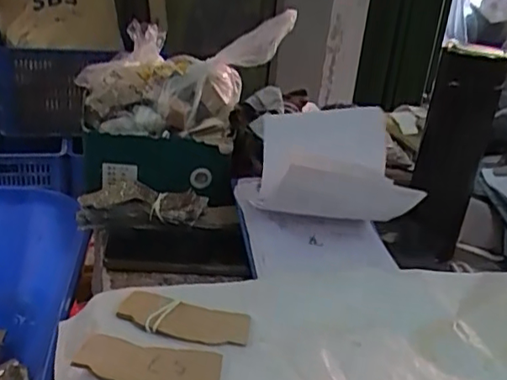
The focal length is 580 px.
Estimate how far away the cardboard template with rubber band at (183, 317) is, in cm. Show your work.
Opposite edges: (119, 305), (249, 335)
Actual span ≈ 11.3 cm
Span in the image = sqrt((249 - 119)^2 + (335 - 305)^2) = 133 px
Depth = focal length * actual span / span in the image = 580 * 11.3 / 133 = 49.3 cm
